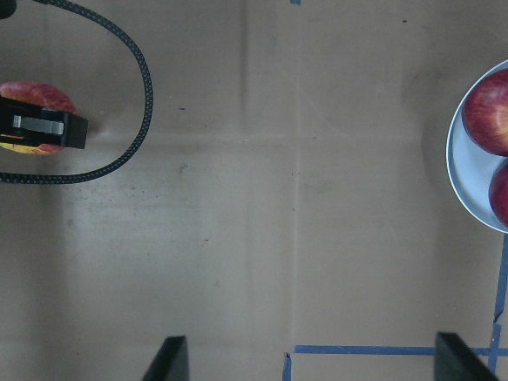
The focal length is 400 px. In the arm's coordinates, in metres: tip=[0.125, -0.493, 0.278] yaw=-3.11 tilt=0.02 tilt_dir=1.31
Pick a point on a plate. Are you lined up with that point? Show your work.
Plate: pixel (471, 166)
Spot straight below the gripper: (293, 223)
Offset right in the picture ~ 0.180 m
Offset up in the picture ~ 0.057 m
Picture right, in the arm's axes = (cos(yaw), sin(yaw)) = (cos(-3.11), sin(-3.11)) = (-1.000, -0.032)
Picture up, in the arm's axes = (-sin(yaw), cos(yaw)) = (0.032, -1.000)
Move = offset right * picture right + offset up * picture up = 0.180 * (-1.000, -0.032) + 0.057 * (0.032, -1.000) = (-0.178, -0.063) m
Goal = tip + move = (0.125, -0.493) + (-0.178, -0.063) = (-0.053, -0.556) m
Length of the move = sqrt((-0.178)**2 + (-0.063)**2) = 0.189 m
Lined up (within 0.02 m)? 0.189 >= 0.02, so no
